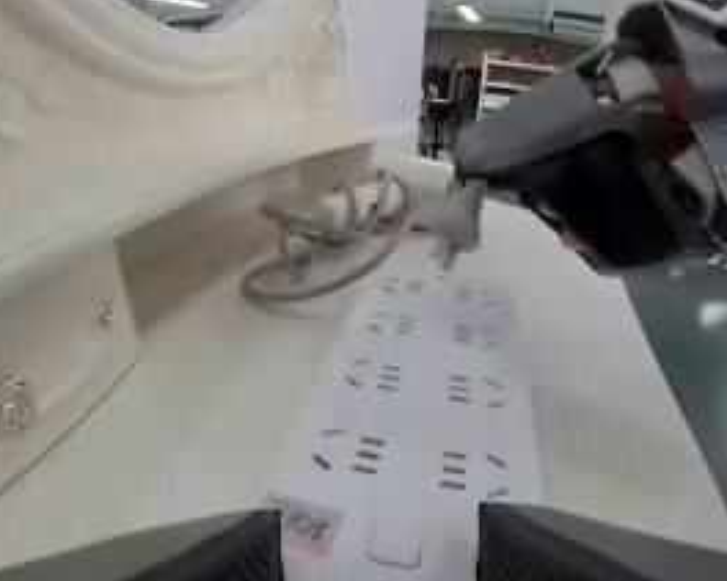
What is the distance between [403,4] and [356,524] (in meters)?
1.087

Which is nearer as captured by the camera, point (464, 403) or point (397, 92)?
point (464, 403)

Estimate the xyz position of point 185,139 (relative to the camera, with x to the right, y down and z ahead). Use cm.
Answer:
(-16.5, -14.0, 35.7)

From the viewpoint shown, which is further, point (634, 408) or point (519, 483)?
point (634, 408)

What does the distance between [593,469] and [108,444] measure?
207 millimetres

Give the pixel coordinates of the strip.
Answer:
(422, 381)

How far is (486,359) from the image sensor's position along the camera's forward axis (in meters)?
0.222

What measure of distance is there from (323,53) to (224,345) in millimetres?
481

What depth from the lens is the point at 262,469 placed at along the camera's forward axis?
0.154 meters

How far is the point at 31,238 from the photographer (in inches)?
5.16

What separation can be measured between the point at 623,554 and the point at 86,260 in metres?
0.214

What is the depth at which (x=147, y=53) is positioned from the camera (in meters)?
0.279

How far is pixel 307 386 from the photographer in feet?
0.663

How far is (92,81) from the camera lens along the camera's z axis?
0.252 metres

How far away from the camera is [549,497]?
0.138m

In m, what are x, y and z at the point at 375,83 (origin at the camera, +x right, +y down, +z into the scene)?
(0.023, -0.415, 0.782)

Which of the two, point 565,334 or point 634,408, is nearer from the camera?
point 634,408

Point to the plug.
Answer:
(441, 221)

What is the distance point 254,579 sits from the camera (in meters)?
0.077
